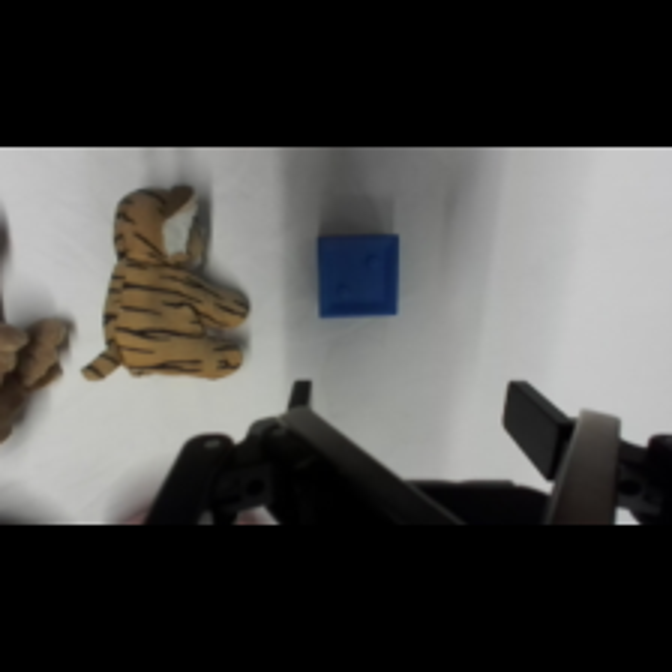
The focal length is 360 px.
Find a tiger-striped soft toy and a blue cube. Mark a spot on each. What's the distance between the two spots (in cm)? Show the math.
Tiger-striped soft toy: at (160, 319), depth: about 23.5 cm
Blue cube: at (358, 274), depth: about 25.1 cm
Gap in the image plane: about 13.3 cm
Depth gap = 25.1 - 23.5 = 1.6 cm
Straight-line distance = sqrt(gap in the image plane^2 + depth gap^2) = sqrt(13.3^2 + 1.6^2) = 13.4 cm
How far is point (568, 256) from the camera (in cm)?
30.2
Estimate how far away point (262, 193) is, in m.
0.275
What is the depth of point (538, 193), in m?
0.287
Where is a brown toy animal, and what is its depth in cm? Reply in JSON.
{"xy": [28, 361], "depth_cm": 27.3}
